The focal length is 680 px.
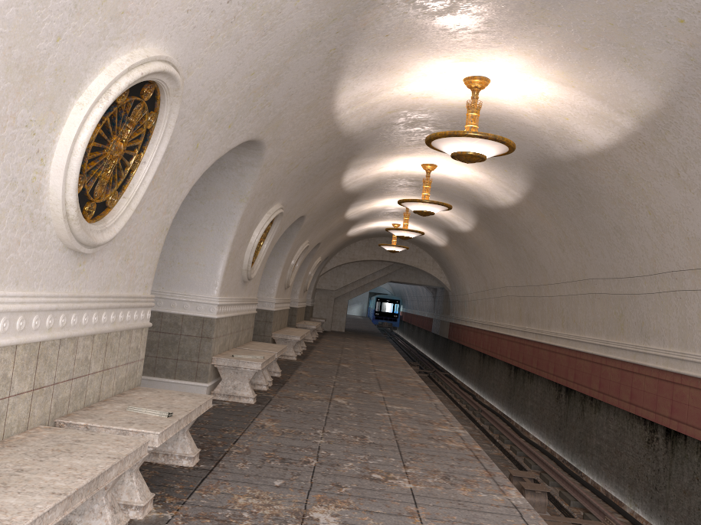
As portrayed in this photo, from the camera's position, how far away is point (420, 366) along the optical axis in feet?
95.2

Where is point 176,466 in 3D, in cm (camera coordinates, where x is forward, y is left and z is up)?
(507, 129, -152)

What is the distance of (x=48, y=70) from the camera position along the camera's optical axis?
2.94 metres

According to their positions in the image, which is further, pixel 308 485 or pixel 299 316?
pixel 299 316

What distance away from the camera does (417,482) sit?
5.43 m

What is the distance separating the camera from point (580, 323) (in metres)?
11.8

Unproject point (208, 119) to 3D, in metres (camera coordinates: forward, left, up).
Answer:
(5.11, 1.08, 1.08)

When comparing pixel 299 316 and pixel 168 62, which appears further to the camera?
pixel 299 316

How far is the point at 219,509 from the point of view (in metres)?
4.22

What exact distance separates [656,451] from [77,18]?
8463 millimetres

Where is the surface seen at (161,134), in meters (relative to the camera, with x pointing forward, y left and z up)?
(4.30, 1.20, 0.82)

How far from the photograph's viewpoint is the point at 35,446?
3.26m

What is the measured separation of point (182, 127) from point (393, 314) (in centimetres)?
4922

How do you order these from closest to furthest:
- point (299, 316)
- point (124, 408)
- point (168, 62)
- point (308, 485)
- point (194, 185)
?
1. point (168, 62)
2. point (124, 408)
3. point (308, 485)
4. point (194, 185)
5. point (299, 316)

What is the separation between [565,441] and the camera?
40.1 ft

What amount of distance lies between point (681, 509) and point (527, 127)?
4.97m

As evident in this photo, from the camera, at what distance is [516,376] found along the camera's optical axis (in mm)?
16213

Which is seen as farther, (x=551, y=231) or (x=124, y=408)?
(x=551, y=231)

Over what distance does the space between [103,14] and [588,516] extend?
8.01 metres

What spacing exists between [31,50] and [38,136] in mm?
461

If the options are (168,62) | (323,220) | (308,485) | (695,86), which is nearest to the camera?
(168,62)

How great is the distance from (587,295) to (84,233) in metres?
9.40

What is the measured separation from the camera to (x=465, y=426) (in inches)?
604
